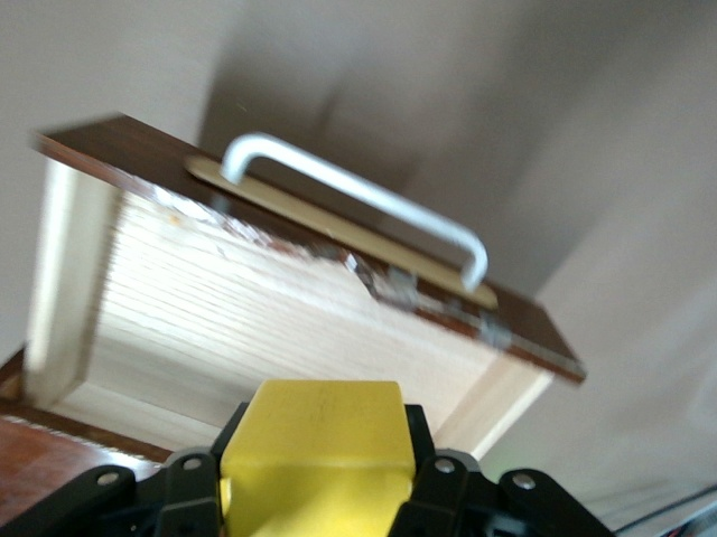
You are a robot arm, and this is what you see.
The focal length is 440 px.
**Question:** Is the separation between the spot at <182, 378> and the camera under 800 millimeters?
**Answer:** yes

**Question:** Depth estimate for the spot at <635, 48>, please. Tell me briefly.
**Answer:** Around 322 millimeters.

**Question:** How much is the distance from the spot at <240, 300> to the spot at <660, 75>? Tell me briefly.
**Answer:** Somewhere around 364 millimeters.

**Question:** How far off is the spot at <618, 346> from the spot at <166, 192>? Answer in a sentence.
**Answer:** My estimate is 475 millimeters.

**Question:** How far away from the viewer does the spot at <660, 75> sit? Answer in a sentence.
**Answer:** The depth is 330 millimeters.

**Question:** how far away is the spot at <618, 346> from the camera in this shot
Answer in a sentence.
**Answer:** The spot at <618, 346> sits about 472 millimeters away.

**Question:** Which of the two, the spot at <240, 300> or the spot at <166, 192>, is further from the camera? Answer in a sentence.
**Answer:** The spot at <240, 300> is the farther one.

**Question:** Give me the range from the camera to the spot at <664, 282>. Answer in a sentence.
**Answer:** Its depth is about 426 millimeters.

